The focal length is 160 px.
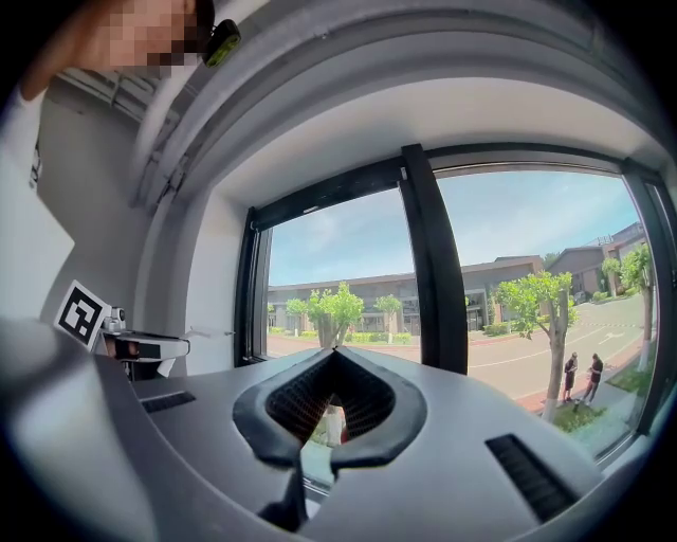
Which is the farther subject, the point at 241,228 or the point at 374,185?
the point at 241,228

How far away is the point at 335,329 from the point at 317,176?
704 mm

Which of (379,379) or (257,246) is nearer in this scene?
(379,379)

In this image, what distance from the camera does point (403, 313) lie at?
544 mm

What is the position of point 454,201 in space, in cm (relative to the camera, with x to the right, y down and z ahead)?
(51.8, -29.0, 56.9)

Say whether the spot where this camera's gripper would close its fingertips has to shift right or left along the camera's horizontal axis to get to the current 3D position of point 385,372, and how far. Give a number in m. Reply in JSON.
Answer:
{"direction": "right", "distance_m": 0.032}

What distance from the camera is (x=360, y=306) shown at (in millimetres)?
631

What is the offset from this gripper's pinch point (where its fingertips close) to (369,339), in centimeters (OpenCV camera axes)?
(14.2, 22.3, 47.8)

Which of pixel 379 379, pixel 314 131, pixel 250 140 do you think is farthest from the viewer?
pixel 250 140

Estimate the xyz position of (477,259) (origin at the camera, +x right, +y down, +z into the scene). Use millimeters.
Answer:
(552, -33, 497)

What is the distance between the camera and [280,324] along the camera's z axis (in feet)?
2.615

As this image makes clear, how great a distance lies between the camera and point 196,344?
53.5 centimetres

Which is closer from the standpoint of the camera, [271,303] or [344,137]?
[344,137]

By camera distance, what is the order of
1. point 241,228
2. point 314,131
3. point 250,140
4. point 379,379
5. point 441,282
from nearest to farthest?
1. point 379,379
2. point 441,282
3. point 314,131
4. point 250,140
5. point 241,228

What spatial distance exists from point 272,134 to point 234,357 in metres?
1.039

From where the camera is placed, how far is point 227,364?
25.61 inches

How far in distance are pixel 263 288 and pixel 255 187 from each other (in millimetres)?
544

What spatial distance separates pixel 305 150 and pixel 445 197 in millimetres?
627

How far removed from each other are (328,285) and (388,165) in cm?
57.5

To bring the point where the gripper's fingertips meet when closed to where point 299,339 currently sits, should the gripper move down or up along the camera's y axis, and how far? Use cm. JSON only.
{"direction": "down", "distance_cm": 29.1}

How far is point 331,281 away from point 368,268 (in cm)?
17.7

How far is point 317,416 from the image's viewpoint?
82mm

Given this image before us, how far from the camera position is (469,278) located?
51.0 cm

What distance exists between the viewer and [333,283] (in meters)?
0.705

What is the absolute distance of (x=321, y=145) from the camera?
0.525 meters

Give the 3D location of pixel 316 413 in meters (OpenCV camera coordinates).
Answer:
(-0.012, 0.094, 0.082)

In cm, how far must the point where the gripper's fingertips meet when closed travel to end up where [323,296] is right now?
61.5
